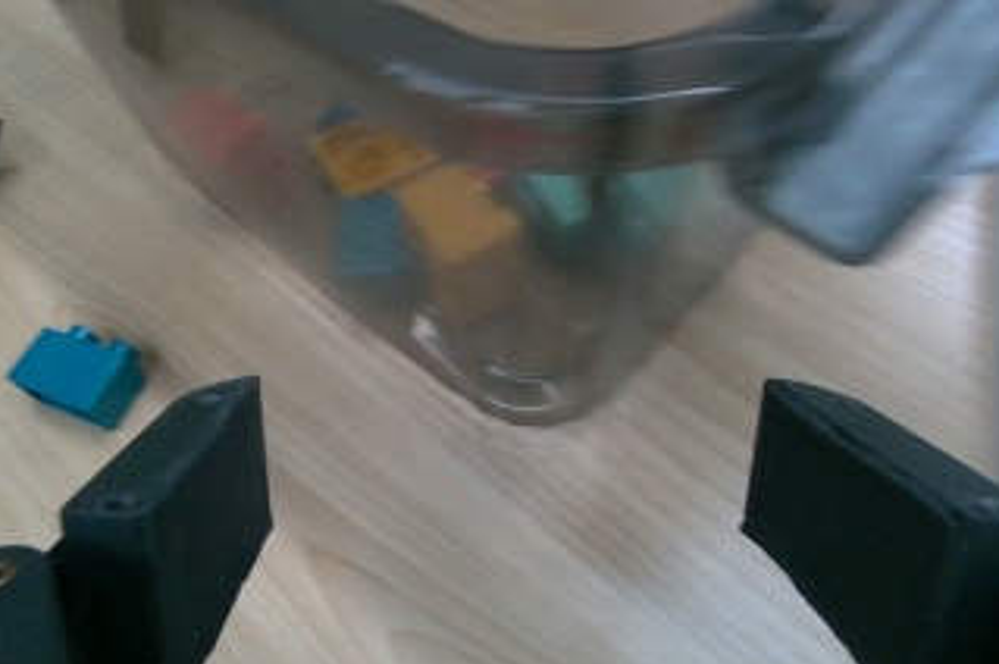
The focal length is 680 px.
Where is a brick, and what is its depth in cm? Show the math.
Pixel: (76, 374)
Opposite edges: (29, 347), (135, 394)
Span in pixels = √((135 - 29)² + (394 - 347)²) = 116 px
Actual span ≈ 3.4 cm
Distance from the camera = focal length × actual span / span in pixels = 680 × 3.4 / 116 = 19.9 cm
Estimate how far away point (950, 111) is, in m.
0.087
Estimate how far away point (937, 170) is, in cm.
7.9
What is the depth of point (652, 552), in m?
0.172
